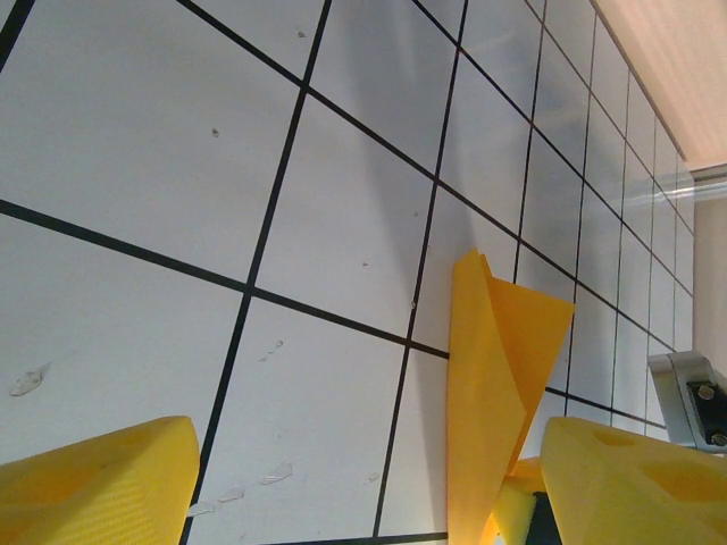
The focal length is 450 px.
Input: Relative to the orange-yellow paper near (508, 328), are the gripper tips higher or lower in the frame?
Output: lower
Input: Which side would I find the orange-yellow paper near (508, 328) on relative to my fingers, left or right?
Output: right
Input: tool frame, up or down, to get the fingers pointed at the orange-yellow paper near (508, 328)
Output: down
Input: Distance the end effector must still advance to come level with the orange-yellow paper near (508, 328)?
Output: roughly 15.0 centimeters
